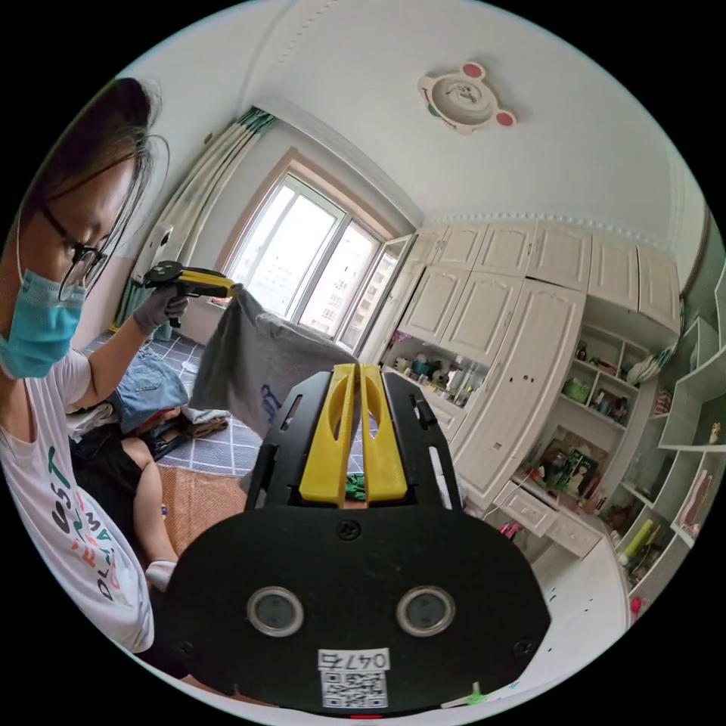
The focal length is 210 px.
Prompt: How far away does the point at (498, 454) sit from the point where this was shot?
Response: About 1447 millimetres.

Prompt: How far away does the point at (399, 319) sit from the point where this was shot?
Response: About 2677 millimetres.

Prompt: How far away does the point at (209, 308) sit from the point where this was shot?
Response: About 2191 millimetres.

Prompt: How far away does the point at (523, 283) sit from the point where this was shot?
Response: About 1634 millimetres.

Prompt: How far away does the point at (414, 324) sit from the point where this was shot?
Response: About 2518 millimetres.

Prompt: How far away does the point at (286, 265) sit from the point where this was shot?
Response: About 2777 millimetres.

